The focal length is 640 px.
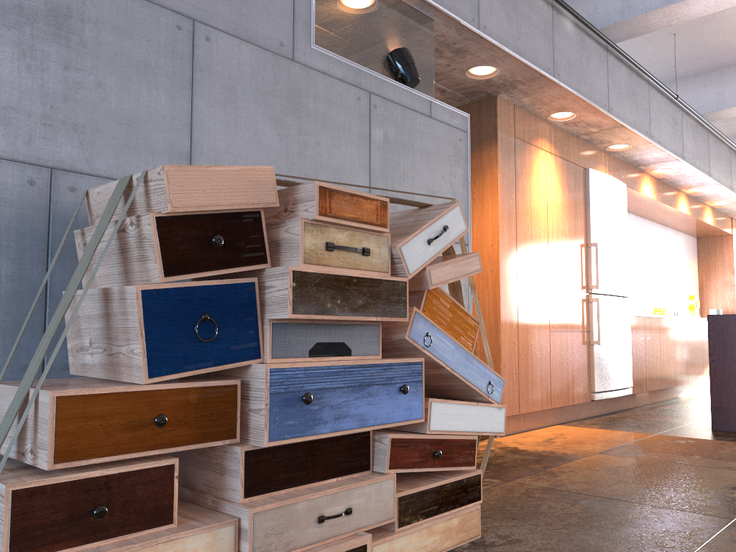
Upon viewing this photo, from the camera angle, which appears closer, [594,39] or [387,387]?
[387,387]

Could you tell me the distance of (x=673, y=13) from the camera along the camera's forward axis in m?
5.31

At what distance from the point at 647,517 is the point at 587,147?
174 inches

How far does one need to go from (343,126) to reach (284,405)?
5.61 ft

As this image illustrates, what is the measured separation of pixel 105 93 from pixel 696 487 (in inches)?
128

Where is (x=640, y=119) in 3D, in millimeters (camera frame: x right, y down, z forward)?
(2349, -1634, 6109)

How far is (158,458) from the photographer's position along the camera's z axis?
1.63m

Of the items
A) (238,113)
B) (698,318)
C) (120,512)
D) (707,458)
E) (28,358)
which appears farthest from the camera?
(698,318)

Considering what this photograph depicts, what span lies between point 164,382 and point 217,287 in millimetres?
287

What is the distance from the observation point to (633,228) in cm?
861

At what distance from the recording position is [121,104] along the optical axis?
2.27 m

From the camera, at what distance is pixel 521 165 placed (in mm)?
5340

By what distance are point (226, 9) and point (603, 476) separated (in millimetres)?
3023

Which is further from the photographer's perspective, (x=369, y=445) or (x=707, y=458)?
(x=707, y=458)

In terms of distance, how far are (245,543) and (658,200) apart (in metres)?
7.34

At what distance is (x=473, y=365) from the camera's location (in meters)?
2.54

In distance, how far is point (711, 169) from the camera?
787 cm

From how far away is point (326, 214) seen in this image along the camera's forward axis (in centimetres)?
192

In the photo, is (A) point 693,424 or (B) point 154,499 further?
(A) point 693,424

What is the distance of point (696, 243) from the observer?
1066cm

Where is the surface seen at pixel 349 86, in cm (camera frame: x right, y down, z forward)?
(-23, -100, 314)

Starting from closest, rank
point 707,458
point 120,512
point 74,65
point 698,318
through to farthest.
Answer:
point 120,512
point 74,65
point 707,458
point 698,318

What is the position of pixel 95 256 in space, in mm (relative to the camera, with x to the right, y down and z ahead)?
(-865, -97, 1840)
